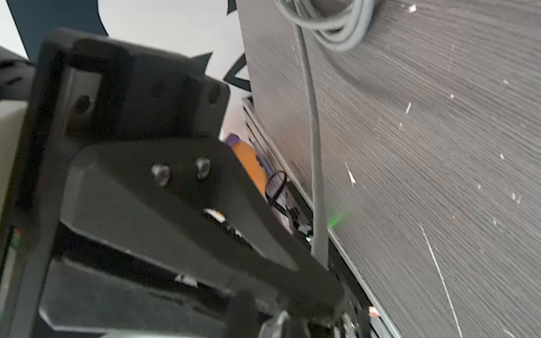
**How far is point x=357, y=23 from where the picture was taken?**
approx. 0.264 m

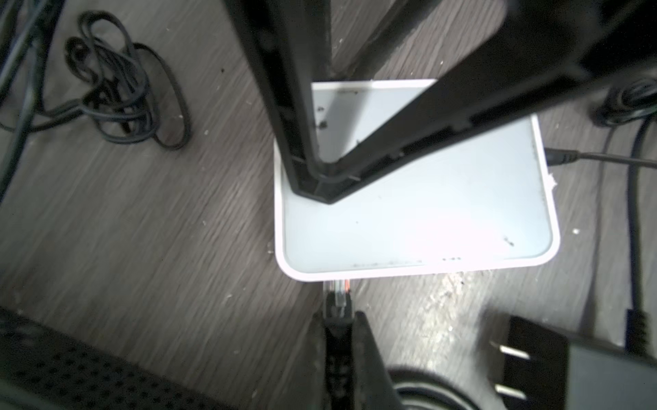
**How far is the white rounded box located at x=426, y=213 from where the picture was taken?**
approx. 0.092 m

